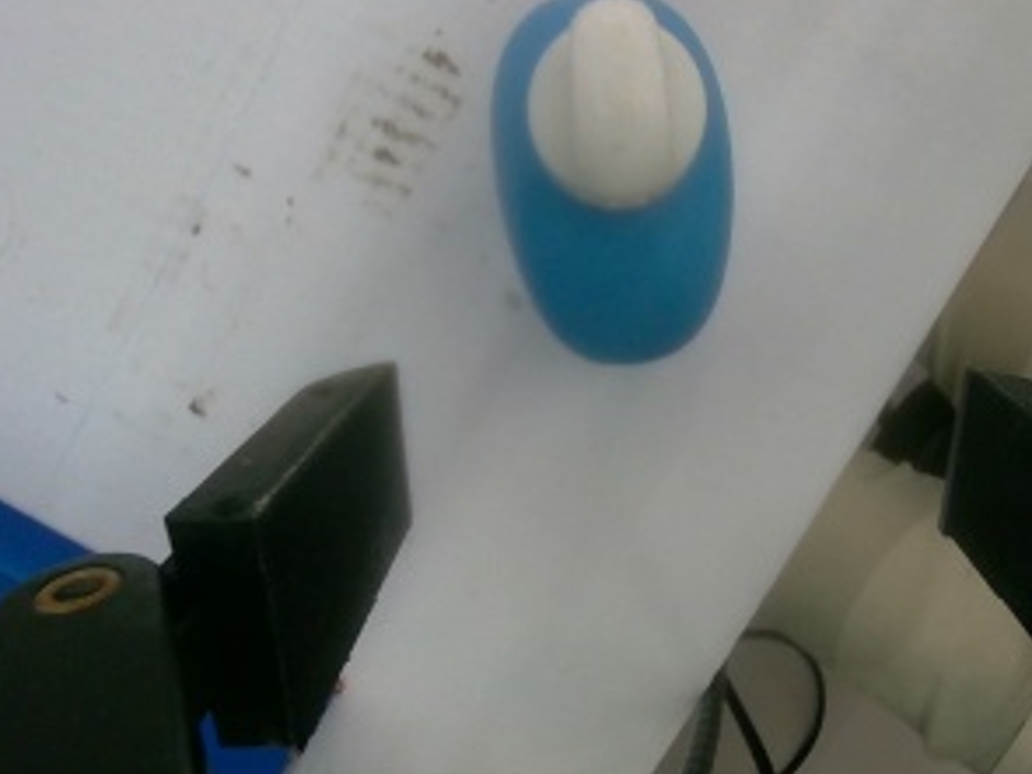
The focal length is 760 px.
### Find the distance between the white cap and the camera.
Approx. 12.9 cm

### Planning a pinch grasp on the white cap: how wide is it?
Approx. 3.2 cm

